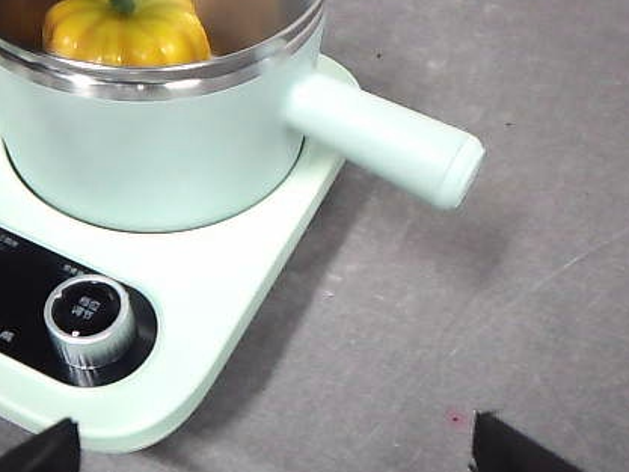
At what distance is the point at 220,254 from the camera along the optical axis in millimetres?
309

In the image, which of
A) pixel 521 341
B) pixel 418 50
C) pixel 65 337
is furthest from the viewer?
pixel 418 50

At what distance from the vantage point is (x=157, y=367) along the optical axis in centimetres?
27.0

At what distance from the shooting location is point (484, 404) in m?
0.340

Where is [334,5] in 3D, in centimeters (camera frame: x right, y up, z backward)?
(1.4, 17.5, -53.2)

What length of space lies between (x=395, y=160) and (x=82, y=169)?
0.426 feet

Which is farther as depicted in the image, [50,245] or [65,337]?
[50,245]

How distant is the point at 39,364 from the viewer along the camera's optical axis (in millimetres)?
264

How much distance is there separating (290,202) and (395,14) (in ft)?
0.852

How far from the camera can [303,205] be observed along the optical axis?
33.3 centimetres

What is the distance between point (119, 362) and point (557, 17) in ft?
1.454

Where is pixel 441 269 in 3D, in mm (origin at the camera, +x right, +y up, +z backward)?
(71, -19, -389)

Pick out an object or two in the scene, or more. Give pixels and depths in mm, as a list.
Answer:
- table [564, 261]: 401 mm

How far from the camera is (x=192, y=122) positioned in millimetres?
264

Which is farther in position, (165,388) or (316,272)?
(316,272)

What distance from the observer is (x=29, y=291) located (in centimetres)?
28.4

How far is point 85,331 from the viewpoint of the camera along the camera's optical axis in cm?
25.6
